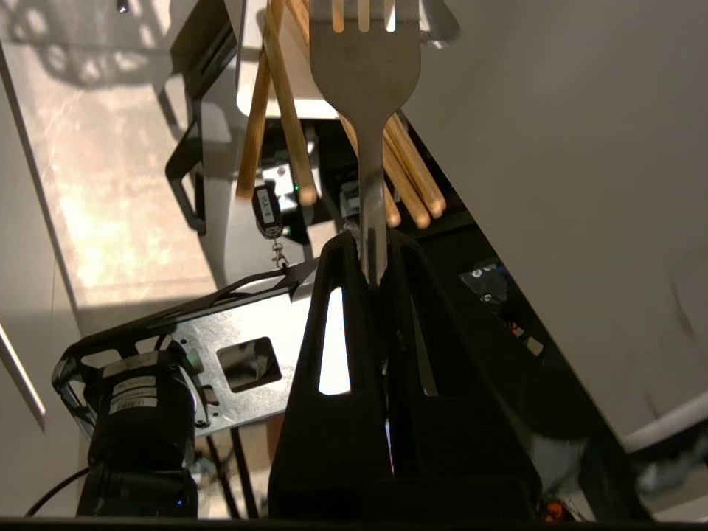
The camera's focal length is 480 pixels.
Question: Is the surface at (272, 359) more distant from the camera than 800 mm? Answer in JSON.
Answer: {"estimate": false}

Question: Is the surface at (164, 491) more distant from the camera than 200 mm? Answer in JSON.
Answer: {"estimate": true}

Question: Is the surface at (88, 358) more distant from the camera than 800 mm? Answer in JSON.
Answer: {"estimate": false}

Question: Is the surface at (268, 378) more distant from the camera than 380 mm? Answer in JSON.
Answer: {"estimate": true}

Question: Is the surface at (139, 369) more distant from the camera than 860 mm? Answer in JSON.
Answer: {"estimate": false}

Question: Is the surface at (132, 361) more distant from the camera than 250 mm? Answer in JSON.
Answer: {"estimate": true}

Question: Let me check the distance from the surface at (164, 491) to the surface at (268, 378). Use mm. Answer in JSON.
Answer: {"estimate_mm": 157}

